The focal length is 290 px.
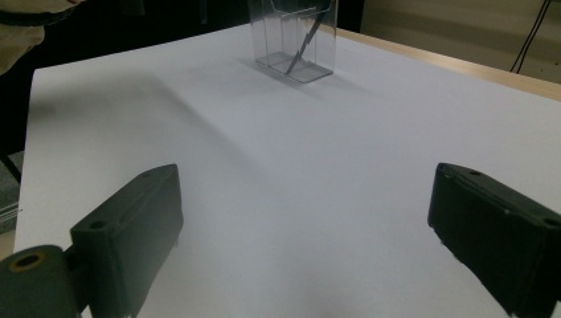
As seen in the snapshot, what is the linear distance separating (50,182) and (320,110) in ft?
0.898

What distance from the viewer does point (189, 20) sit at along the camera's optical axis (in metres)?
0.947

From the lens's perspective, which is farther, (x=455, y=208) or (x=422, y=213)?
(x=422, y=213)

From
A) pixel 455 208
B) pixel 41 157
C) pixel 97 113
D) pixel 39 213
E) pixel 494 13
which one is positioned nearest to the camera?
pixel 455 208

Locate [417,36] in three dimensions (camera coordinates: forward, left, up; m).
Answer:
(1.381, -0.663, 0.589)

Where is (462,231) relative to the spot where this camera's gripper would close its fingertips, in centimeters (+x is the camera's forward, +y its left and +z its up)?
(-3.4, -4.1, -1.3)

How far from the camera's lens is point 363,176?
23.6cm

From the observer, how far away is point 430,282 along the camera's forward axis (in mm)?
163

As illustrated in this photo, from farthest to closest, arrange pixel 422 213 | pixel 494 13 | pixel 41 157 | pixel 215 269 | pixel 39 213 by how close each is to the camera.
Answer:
pixel 494 13 → pixel 41 157 → pixel 39 213 → pixel 422 213 → pixel 215 269

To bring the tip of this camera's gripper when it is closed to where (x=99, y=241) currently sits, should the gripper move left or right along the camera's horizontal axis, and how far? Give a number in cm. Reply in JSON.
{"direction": "left", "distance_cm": 4.2}

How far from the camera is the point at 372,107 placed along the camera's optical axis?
1.059 ft

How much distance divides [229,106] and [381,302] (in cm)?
26.5

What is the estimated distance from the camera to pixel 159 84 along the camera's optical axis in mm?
416

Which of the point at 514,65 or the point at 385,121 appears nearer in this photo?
the point at 385,121

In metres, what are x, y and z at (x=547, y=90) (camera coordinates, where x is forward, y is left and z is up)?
(0.368, -0.344, 0.087)

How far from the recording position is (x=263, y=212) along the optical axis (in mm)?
214

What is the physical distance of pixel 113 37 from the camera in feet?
2.954

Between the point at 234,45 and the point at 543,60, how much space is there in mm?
1277

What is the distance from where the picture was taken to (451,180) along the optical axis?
0.266ft

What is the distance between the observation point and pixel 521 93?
327 millimetres

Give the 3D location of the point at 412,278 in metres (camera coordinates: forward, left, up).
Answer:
(0.165, -0.076, -0.070)

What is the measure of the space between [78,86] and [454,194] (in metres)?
0.509

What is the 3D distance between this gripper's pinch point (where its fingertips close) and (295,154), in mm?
154

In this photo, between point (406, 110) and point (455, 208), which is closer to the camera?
point (455, 208)

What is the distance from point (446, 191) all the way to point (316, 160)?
173 millimetres

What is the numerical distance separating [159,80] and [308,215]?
336 millimetres

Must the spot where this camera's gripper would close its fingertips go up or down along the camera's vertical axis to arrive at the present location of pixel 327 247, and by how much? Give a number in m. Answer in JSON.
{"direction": "down", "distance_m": 0.051}
